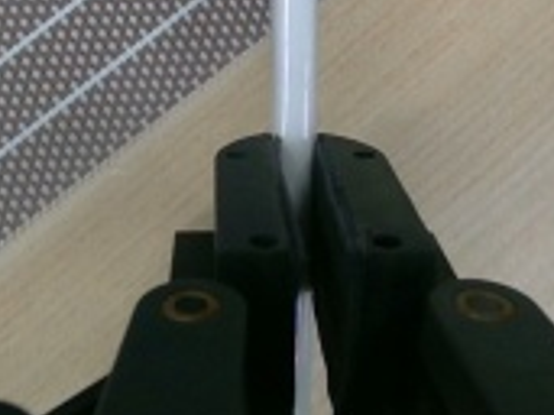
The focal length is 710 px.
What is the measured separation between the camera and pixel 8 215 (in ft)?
0.410

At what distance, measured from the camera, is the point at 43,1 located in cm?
12.0

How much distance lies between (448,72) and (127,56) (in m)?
0.059

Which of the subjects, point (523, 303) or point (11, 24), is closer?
point (523, 303)

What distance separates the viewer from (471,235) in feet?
0.449

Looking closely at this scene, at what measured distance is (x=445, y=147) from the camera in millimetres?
134

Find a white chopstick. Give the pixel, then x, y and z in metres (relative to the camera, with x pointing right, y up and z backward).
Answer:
[293,4], at (0.002, 0.027, -0.094)

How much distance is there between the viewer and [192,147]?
0.128m

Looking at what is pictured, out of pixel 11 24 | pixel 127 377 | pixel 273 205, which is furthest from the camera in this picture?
pixel 11 24

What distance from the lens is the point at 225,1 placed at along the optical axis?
12.4cm

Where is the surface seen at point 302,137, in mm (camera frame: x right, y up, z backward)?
(4, 10, -101)

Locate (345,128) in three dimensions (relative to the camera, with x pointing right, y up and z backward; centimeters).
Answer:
(1.2, 1.5, -13.1)

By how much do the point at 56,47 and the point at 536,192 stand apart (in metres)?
0.094

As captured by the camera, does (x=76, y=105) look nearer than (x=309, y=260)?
No

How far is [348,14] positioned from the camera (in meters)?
0.128

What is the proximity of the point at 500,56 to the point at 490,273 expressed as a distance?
41mm

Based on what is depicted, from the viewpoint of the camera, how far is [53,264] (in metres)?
0.128
